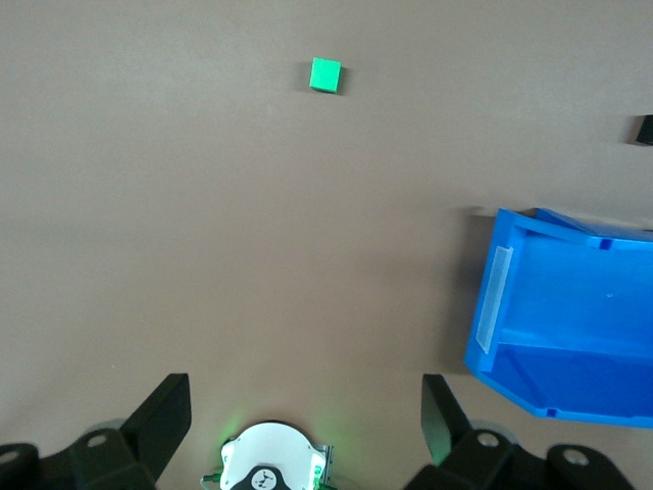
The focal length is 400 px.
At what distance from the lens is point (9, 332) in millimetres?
667

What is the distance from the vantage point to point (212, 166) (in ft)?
1.875

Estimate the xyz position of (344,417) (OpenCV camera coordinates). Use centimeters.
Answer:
(2.6, 29.1, 68.4)

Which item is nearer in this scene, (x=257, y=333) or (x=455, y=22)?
(x=455, y=22)

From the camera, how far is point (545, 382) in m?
0.549

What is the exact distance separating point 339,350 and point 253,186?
0.969 ft

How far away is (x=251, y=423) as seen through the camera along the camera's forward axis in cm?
69.7

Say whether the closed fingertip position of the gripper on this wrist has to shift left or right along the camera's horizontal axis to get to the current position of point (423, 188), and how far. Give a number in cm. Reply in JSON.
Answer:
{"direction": "right", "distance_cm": 14.6}

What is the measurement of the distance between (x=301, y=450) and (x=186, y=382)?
0.607 m

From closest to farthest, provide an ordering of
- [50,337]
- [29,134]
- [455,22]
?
[455,22]
[29,134]
[50,337]

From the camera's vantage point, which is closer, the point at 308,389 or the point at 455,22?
the point at 455,22

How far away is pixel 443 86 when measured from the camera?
1.726ft

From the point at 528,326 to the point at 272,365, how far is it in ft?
1.363

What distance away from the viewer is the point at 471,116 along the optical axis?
535 millimetres

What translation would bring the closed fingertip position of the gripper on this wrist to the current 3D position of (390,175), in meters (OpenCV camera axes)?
(0.097, -0.168, 0.399)

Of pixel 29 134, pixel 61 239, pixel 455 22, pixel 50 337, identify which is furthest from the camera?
pixel 50 337

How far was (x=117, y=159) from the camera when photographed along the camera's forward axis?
575 millimetres

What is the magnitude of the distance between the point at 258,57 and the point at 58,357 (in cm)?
60.0

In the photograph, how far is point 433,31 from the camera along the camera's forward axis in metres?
0.508

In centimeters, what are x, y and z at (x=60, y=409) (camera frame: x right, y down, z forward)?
(-48.6, 29.1, 70.9)

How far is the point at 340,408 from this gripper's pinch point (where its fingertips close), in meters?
0.558

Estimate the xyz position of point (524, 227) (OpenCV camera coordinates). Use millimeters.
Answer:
(245, -28, 493)

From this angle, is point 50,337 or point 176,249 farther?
point 50,337

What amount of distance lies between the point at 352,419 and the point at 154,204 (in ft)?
1.578

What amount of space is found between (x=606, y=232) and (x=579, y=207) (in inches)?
4.22

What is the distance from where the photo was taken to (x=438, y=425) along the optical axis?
12.4 centimetres

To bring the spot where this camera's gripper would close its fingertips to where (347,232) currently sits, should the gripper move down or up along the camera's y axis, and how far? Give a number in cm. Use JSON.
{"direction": "up", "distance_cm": 8.8}
